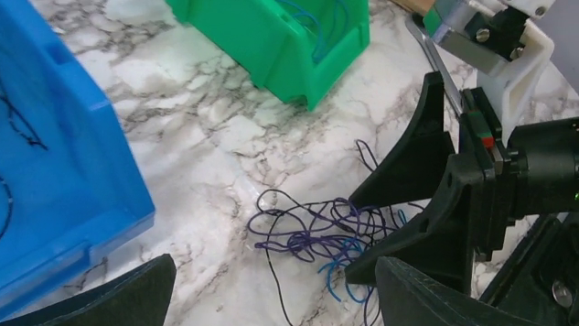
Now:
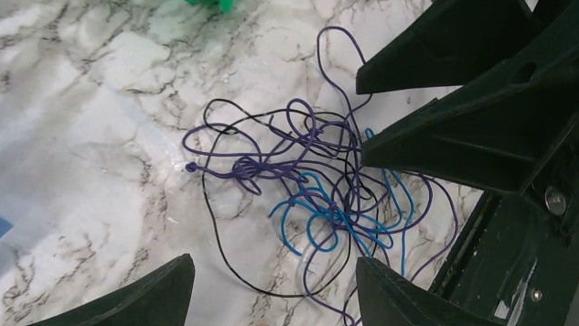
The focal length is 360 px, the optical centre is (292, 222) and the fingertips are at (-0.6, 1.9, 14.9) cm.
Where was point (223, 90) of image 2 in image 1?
[298, 162]
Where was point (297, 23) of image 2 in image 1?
[356, 125]
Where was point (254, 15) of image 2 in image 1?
[326, 115]
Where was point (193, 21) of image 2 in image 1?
[284, 114]
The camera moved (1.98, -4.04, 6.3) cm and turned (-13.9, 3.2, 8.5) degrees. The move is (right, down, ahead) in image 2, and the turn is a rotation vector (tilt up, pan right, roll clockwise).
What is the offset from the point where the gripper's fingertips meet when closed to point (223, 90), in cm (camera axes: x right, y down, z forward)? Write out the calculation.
Same point in image 1: (298, 162)
Lens distortion: small
Without the rotation = (298, 162) rotated by (13.9, -3.2, -8.5) degrees = (261, 68)
Parallax in x = 261 - 223 = 38 px
Pixels from centre = 261 - 292 = -31 px
Depth = (focal length * move right - pixels from centre * move ahead) / parallax = (360 * 1.98 - (-31) * 6.3) / 38 = (712.8 - (-195.3)) / 38 = 908.1 / 38 = 23.9 cm
Right of the camera = (x - centre x) * depth / focal length = (223 - 292) * 23.9 / 360 = -4.6 cm
Down from the camera = (y - centre y) * depth / focal length = (90 - 222) * 23.9 / 360 = -8.8 cm
Offset = (right, down, depth) - fingertips = (-4.6, -8.8, 23.9) - (-0.6, 1.9, 14.9) = (-4.0, -10.7, 9.0) cm
Is that point where the fingertips would close? no
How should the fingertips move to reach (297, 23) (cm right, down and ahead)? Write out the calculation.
Same point in image 1: (356, 125)
Lens distortion: small
Without the rotation = (356, 125) rotated by (13.9, -3.2, -8.5) degrees = (318, 16)
Parallax in x = 318 - 297 = 21 px
Pixels from centre = 318 - 292 = 26 px
Depth = (focal length * move right - pixels from centre * move ahead) / parallax = (360 * 1.98 - 26 * 6.3) / 21 = (712.8 - 163.8) / 21 = 549 / 21 = 26.1 cm
Right of the camera: about 0.4 cm
Down from the camera: about -14.6 cm
Offset = (right, down, depth) - fingertips = (0.4, -14.6, 26.1) - (-0.6, 1.9, 14.9) = (1.0, -16.5, 11.2) cm
Is that point where the fingertips would close? no
